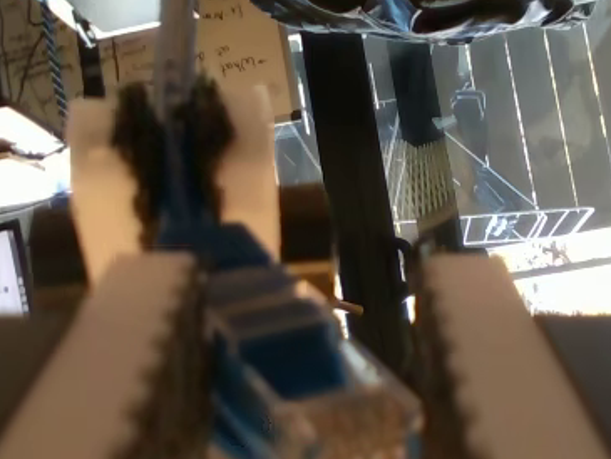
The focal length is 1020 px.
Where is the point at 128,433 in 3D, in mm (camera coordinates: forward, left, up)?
(77, 13, -15)

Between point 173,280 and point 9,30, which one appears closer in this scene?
point 173,280

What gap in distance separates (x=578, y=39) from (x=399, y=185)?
76.0cm

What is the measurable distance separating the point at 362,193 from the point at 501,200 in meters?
0.573

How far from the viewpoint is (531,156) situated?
3.184m

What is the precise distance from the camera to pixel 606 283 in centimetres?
312.9

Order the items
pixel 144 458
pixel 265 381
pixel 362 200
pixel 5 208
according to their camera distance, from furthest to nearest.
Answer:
pixel 362 200, pixel 5 208, pixel 265 381, pixel 144 458

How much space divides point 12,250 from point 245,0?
0.867 m

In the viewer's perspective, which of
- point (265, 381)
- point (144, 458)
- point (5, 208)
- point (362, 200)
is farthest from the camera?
point (362, 200)

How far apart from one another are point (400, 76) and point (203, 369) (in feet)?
9.902

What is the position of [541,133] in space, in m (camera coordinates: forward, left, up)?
(3.195, -0.737, 0.300)

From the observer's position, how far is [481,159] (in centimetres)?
318.4

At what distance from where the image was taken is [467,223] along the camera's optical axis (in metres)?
3.154

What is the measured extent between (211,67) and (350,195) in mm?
553

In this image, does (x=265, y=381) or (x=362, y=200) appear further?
(x=362, y=200)

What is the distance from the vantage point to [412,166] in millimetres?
3055

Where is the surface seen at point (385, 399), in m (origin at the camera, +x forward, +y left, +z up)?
(0.100, -0.008, -0.017)

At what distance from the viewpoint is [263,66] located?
2.516 m

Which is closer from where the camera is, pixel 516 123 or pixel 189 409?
pixel 189 409

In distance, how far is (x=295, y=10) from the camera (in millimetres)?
2047

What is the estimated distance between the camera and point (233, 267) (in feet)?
0.424

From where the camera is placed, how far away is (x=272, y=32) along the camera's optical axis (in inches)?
99.36

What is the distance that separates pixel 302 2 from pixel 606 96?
1.503 meters
